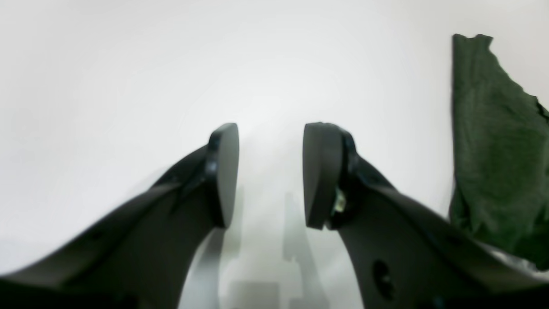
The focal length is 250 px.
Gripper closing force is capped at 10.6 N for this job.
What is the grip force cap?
10.6 N
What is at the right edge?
A dark green cloth
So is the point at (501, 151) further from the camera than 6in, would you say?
Yes
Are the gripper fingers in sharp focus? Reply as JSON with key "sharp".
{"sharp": false}
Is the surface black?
No, the surface is white.
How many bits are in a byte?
Eight bits
